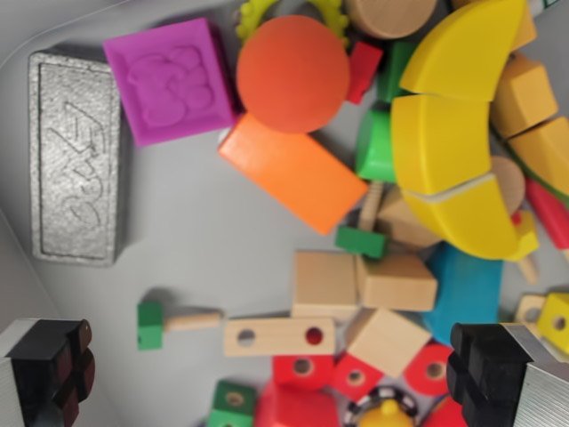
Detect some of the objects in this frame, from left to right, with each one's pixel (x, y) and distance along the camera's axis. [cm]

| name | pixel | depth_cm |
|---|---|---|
| purple square block | [172, 82] | 23.5 |
| green block with hole | [234, 405] | 33.5 |
| wooden block | [252, 336] | 34.2 |
| red block with hole | [279, 406] | 32.2 |
| orange ball | [293, 72] | 21.8 |
| orange rectangular block | [295, 170] | 28.3 |
| red block with hole | [297, 372] | 33.9 |
| wooden block | [324, 283] | 31.4 |
| red block with hole | [352, 377] | 35.2 |
| green block with hole | [352, 240] | 29.5 |
| red block with hole | [364, 59] | 25.2 |
| wooden block | [383, 339] | 32.4 |
| wooden block | [396, 282] | 28.8 |
| green block with hole | [400, 53] | 25.3 |
| yellow curved block | [439, 144] | 22.7 |
| yellow curved block | [465, 56] | 21.8 |
| blue block | [468, 286] | 30.3 |
| wooden block | [524, 97] | 24.9 |
| wooden block | [543, 149] | 25.6 |

